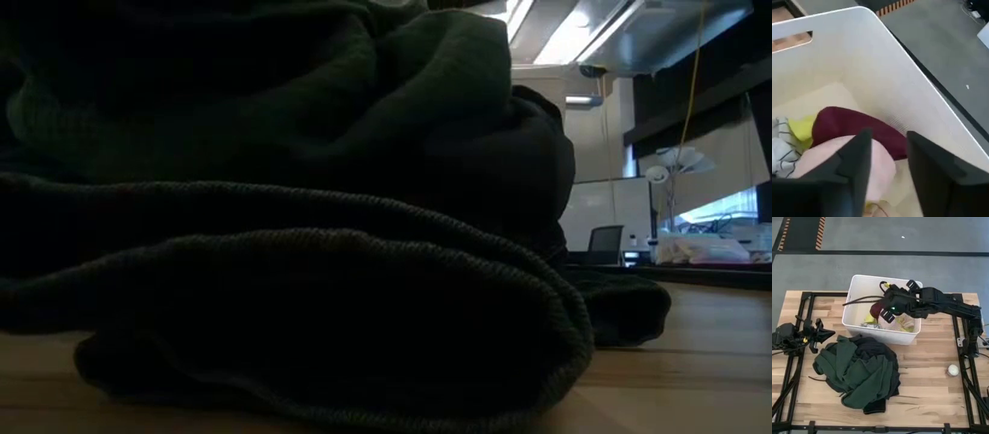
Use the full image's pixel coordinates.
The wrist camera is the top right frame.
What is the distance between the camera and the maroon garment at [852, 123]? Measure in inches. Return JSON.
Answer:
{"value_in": 12.7}
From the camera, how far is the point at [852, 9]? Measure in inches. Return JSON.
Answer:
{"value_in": 13.0}
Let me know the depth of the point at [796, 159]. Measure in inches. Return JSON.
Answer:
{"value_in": 13.7}
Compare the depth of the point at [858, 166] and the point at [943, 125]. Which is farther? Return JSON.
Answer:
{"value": "point at [943, 125]"}
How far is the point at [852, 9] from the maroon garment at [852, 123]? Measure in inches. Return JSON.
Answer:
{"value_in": 7.6}
